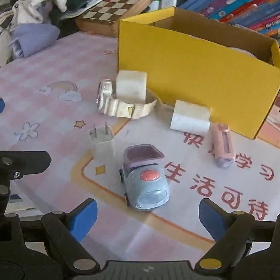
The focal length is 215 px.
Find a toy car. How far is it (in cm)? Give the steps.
Pixel: (144, 179)
Edges: (139, 144), (148, 210)
Span in the image = sqrt((148 - 139)^2 + (210 - 144)^2) = 67 px
True span: about 6.4 cm
Depth = focal length * true span / span in the image = 215 * 6.4 / 67 = 20.5 cm
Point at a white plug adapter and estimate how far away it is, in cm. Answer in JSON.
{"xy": [102, 139], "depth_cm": 23.0}
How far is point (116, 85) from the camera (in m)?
0.281
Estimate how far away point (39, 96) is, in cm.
32.3
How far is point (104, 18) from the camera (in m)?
0.504
